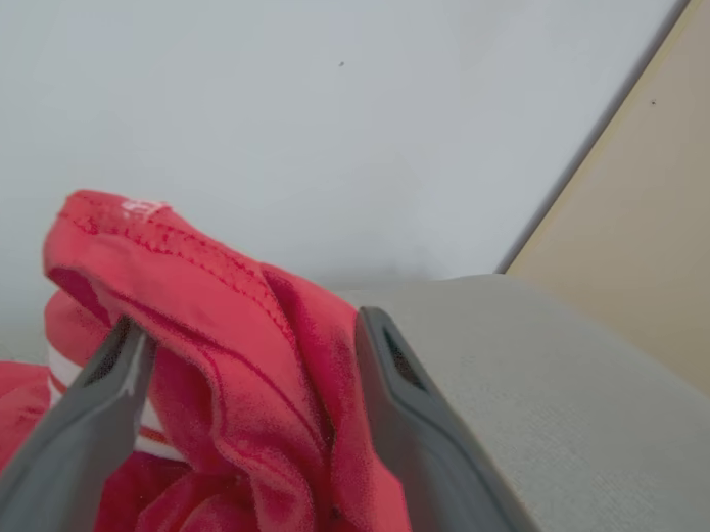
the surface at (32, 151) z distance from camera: 32.1 cm
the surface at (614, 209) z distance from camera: 96.1 cm
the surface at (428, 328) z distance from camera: 42.6 cm
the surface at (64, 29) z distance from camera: 29.4 cm
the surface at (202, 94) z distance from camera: 39.2 cm
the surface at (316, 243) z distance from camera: 61.9 cm
